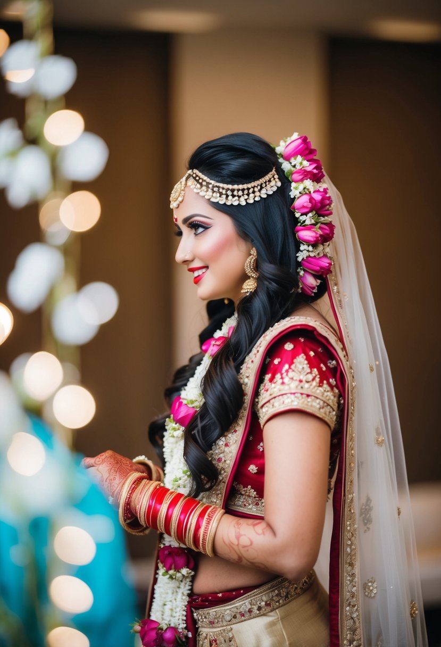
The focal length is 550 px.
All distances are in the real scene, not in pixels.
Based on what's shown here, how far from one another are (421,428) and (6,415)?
2.35 meters

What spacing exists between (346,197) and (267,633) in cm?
257

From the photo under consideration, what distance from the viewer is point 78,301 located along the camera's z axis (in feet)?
8.99

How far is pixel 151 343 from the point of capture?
3.03 metres

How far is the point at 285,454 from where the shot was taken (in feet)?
3.16

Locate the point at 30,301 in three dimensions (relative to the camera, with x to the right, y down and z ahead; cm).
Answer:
(-94, -11, 275)

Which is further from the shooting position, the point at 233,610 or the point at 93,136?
the point at 93,136

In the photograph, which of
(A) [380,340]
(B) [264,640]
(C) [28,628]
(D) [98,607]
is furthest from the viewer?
(D) [98,607]

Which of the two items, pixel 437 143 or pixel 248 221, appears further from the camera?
pixel 437 143

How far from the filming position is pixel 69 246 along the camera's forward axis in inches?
110

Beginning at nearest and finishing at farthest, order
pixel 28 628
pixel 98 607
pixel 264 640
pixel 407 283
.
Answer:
pixel 264 640 → pixel 28 628 → pixel 98 607 → pixel 407 283

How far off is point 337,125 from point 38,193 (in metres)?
1.72

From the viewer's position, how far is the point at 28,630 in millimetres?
2271

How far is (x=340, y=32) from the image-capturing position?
302 cm

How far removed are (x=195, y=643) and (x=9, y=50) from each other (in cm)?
252

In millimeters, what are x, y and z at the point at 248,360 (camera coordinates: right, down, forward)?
(58, 77, 1153)

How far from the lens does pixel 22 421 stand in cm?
246

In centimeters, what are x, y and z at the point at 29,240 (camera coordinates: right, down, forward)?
(-98, -43, 285)

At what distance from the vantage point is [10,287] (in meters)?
2.78

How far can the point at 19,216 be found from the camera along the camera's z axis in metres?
2.85

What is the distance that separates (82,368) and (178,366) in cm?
52

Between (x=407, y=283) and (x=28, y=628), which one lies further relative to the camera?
(x=407, y=283)

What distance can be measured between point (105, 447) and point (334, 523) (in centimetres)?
204
